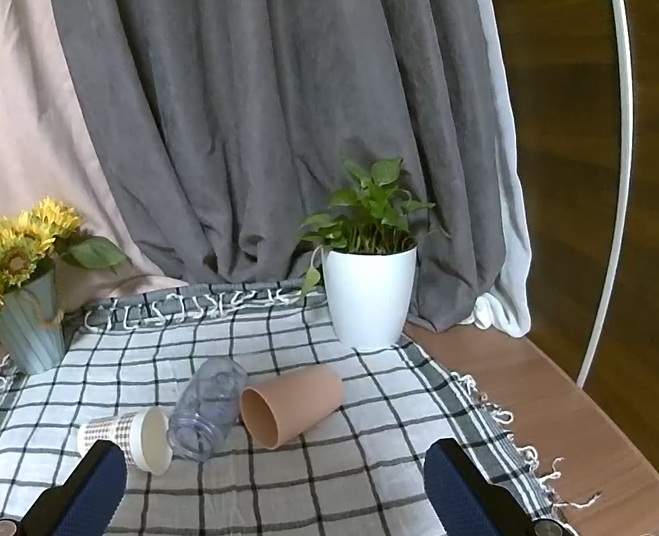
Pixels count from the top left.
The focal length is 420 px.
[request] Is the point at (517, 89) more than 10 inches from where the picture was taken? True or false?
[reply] true
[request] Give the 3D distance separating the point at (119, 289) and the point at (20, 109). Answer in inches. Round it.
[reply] approx. 16 inches
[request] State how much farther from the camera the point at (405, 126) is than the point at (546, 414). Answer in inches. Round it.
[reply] approx. 6 inches
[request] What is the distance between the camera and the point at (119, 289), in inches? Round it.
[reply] approx. 28 inches
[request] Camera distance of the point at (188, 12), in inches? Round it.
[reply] approx. 22 inches
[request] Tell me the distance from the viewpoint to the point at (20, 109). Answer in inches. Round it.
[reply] approx. 21 inches
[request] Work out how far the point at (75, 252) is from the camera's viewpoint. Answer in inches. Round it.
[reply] approx. 23 inches
